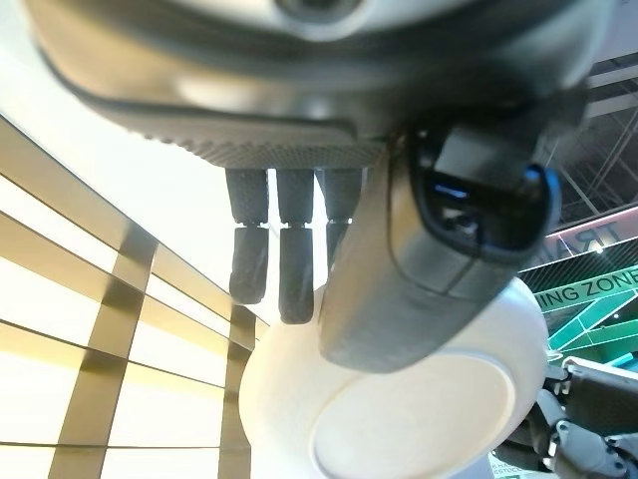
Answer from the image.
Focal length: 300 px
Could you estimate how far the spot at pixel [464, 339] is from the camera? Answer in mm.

About 145 mm

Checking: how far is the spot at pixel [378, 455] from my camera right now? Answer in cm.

About 17.6 cm

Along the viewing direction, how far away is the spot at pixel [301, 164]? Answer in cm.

About 8.1 cm

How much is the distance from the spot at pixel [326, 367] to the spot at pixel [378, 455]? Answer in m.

About 0.080 m

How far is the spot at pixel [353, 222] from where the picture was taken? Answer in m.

About 0.077 m

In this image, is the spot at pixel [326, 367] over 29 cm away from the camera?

No

